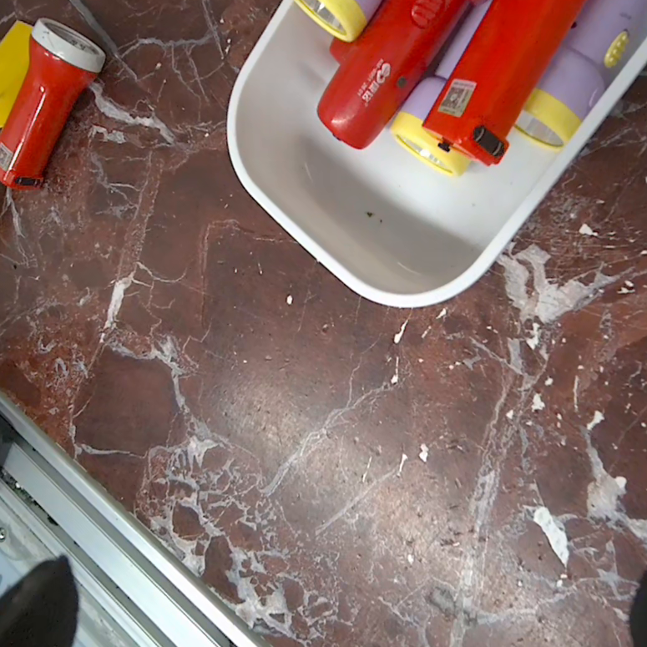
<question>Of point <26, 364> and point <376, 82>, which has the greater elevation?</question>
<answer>Point <376, 82>.</answer>
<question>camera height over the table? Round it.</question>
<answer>0.32 m.</answer>
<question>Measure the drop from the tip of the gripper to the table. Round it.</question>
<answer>0.22 m.</answer>
